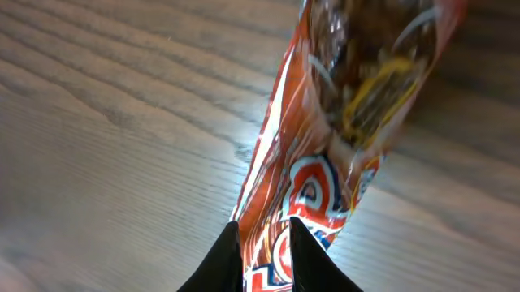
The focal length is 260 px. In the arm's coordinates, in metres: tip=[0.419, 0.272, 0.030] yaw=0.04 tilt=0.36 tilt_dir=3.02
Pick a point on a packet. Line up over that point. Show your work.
Packet: pixel (326, 162)
Going straight down, the gripper lands at: (267, 221)
Error right in the image ≈ 0.019 m
Error up in the image ≈ 0.027 m
Image right, in the arm's axes = (cos(yaw), sin(yaw)) = (cos(0.04), sin(0.04)) = (0.999, 0.040)
Image up, in the arm's axes = (-sin(yaw), cos(yaw)) = (-0.040, 0.999)
Move = error right × image right + error up × image up = 0.019 × (0.999, 0.040) + 0.027 × (-0.040, 0.999) = (0.018, 0.028) m
Target = tip + move = (0.419, 0.272) + (0.018, 0.028) = (0.437, 0.300) m
Length of the move = √(0.018² + 0.028²) = 0.033 m
Lined up already (within 0.02 m)? 0.033 ≥ 0.02, so no
